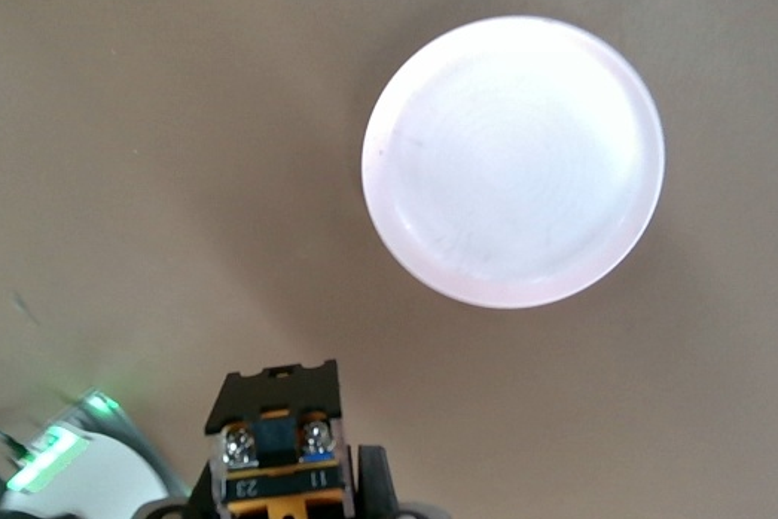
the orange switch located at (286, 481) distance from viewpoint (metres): 0.119
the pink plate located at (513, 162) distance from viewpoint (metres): 0.373
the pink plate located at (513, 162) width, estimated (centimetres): 18.5
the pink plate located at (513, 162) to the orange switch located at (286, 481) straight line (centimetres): 30.4
